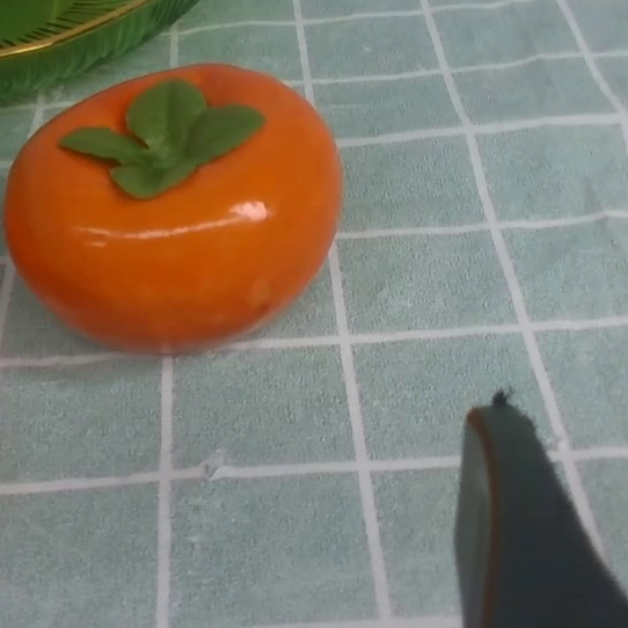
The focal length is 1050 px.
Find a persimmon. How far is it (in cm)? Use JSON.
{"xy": [176, 183], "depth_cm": 24.9}
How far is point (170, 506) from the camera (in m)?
0.247
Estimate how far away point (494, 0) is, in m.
0.392
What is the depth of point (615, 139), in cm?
32.7
